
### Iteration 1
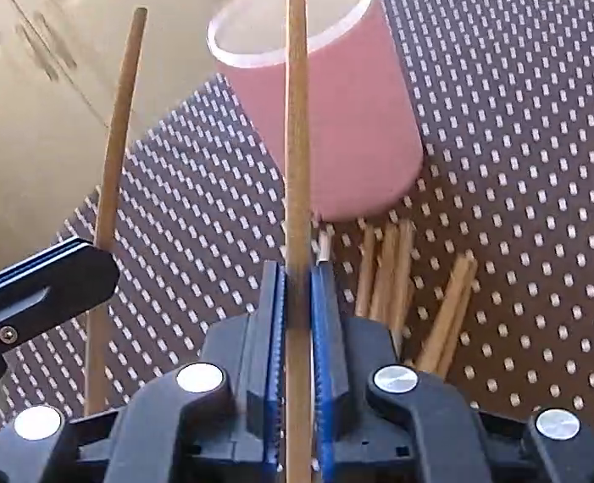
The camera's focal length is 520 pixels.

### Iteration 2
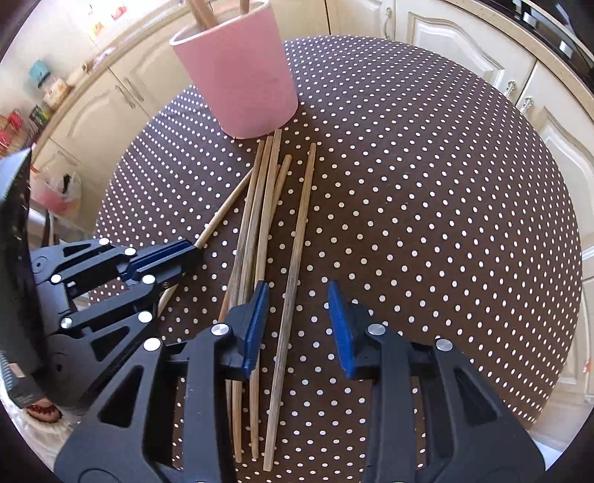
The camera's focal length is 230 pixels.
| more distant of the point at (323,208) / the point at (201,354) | the point at (323,208) |
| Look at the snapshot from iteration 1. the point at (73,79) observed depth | 940 millimeters |
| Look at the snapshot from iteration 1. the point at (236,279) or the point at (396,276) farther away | the point at (236,279) |
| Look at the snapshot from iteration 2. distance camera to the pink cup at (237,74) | 129 millimeters |
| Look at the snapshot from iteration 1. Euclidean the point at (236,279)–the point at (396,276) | 89 millimeters |
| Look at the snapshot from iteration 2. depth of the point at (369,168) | 161 millimeters |
